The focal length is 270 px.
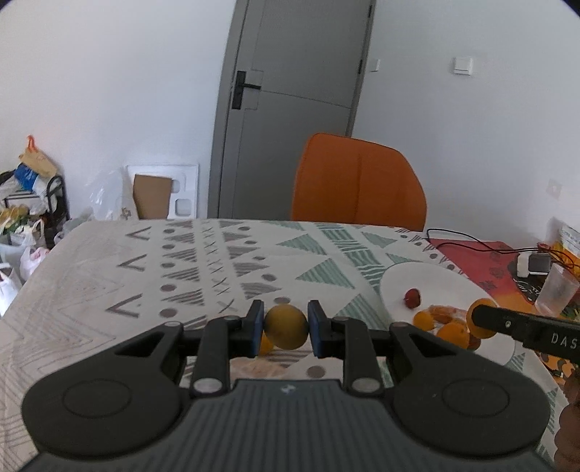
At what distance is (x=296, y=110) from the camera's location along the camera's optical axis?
148.7 centimetres

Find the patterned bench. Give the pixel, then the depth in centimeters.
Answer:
[109, 290], 25.7 centimeters

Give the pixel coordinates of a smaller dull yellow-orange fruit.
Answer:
(285, 327)

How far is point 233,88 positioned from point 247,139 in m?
0.322

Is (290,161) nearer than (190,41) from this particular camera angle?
No

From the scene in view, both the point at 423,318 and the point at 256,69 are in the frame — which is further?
the point at 256,69

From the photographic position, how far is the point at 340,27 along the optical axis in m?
1.268

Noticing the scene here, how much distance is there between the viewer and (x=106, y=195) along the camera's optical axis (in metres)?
1.217

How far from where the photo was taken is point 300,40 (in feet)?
4.166

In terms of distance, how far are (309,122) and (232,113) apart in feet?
1.551

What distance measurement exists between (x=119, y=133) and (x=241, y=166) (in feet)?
2.576

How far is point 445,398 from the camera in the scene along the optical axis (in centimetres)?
4.8

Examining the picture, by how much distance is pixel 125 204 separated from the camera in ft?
4.177

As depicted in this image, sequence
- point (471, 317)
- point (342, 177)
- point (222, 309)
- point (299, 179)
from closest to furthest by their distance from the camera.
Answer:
point (471, 317), point (222, 309), point (299, 179), point (342, 177)

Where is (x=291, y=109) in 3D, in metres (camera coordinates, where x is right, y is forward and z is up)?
(0.019, 1.480, 0.799)

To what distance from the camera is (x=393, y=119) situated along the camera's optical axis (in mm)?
1264

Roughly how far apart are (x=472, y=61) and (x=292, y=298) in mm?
1164

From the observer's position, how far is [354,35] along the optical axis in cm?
131.6

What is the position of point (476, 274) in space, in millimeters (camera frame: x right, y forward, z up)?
(393, 459, -66)
